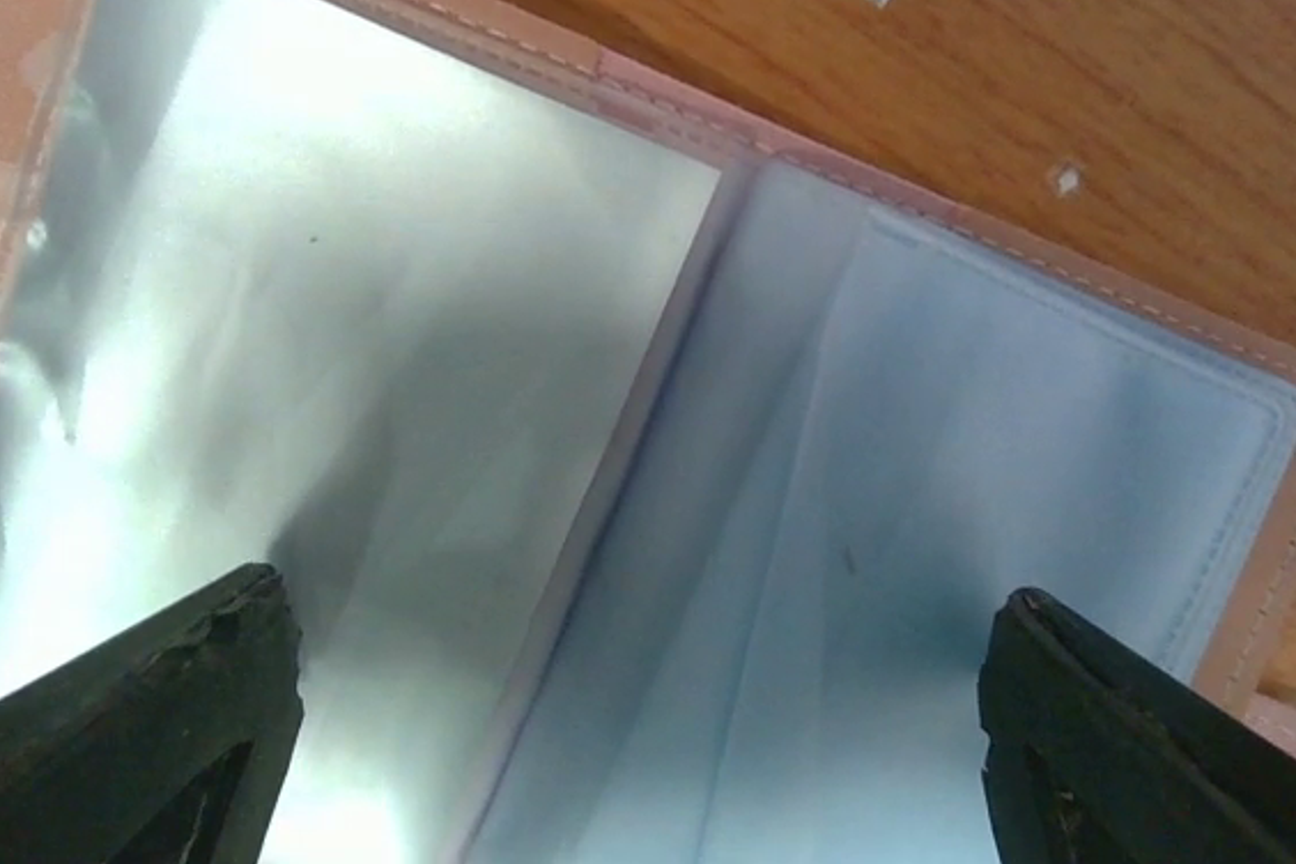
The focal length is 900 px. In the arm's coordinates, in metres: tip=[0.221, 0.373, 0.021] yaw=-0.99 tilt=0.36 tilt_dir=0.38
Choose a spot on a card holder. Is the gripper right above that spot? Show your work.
Card holder: at (676, 382)
Spot straight below the gripper: (646, 583)
Offset right in the picture: about 0.004 m
Offset up in the picture: about 0.024 m
Picture right, in the arm's axes = (cos(yaw), sin(yaw)) = (cos(-0.99), sin(-0.99)) = (0.549, -0.836)
Picture up, in the arm's axes = (-sin(yaw), cos(yaw)) = (0.836, 0.549)
Move = offset right * picture right + offset up * picture up = 0.004 * (0.549, -0.836) + 0.024 * (0.836, 0.549) = (0.022, 0.010) m
New position = tip + move = (0.221, 0.373) + (0.022, 0.010) = (0.243, 0.383) m
Length of the move = sqrt(0.022^2 + 0.010^2) = 0.024 m
Lined up (within 0.02 m)? 0.024 >= 0.02, so no
